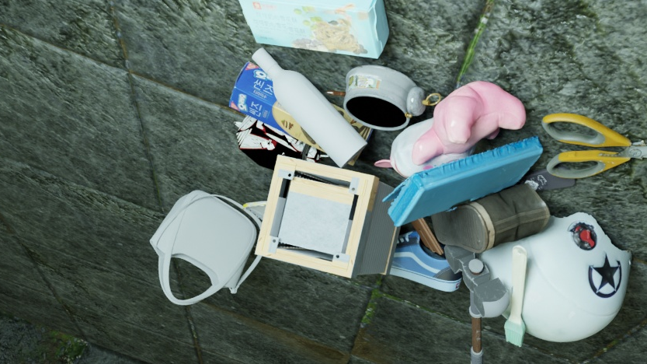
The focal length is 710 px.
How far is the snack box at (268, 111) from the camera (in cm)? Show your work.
Edge pixels: (239, 74), (366, 141)
True size ≈ 21.2 cm
Size in the image = √((366 - 239)² + (141 - 74)²) = 144 px
Depth = focal length · true size / size in the image = 710 · 21.2 / 144 = 104.5 cm
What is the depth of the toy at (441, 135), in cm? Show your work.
Edge pixels: (375, 166), (514, 96)
True size ≈ 21.0 cm
Size in the image = √((514 - 375)² + (166 - 96)²) = 156 px
Depth = focal length · true size / size in the image = 710 · 21.0 / 156 = 95.6 cm
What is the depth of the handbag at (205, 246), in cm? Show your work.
Edge pixels: (194, 190), (194, 304)
True size ≈ 22.5 cm
Size in the image = 304 - 190 = 114 px
Depth = focal length · true size / size in the image = 710 · 22.5 / 114 = 140.1 cm
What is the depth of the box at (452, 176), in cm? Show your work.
Edge pixels: (382, 201), (542, 148)
True size ≈ 22.4 cm
Size in the image = √((542 - 382)² + (201 - 148)²) = 169 px
Depth = focal length · true size / size in the image = 710 · 22.4 / 169 = 94.1 cm
